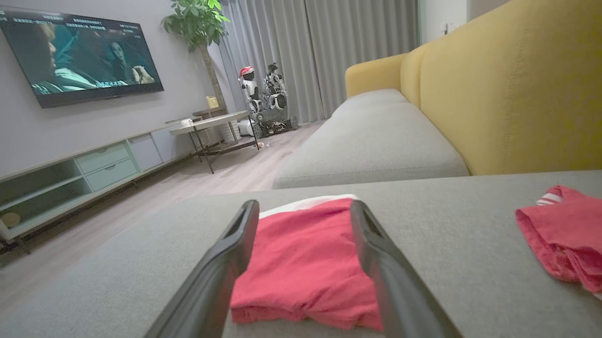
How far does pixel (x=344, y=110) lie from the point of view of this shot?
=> Around 67.2 inches
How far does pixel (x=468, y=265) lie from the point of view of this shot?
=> Around 8.9 inches
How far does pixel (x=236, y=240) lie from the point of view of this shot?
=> Around 3.3 inches
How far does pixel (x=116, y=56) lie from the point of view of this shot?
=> Around 86.5 inches
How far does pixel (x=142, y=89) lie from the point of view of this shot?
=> Around 96.3 inches
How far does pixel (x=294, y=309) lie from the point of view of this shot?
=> Around 7.4 inches
